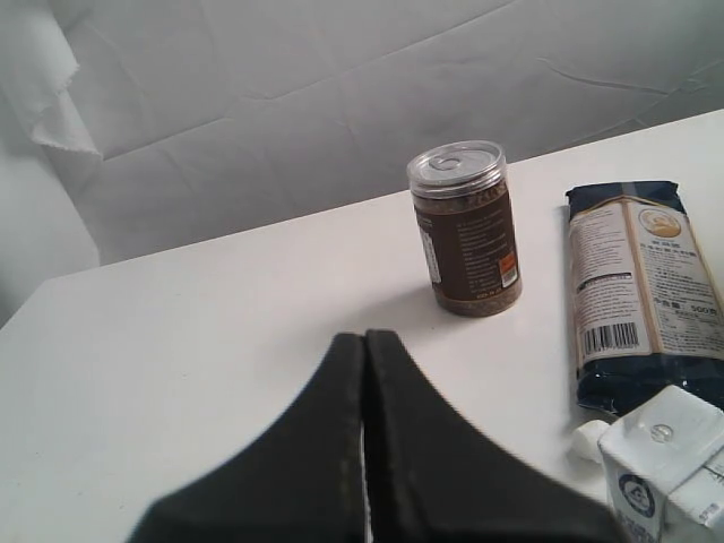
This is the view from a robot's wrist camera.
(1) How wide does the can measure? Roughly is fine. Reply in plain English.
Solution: To grasp the can, the gripper must open about 0.07 m.
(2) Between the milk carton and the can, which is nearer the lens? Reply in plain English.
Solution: Out of the can and the milk carton, closest to the camera is the milk carton.
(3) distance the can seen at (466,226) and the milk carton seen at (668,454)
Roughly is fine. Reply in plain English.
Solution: A straight line from the can to the milk carton would be 0.20 m long.
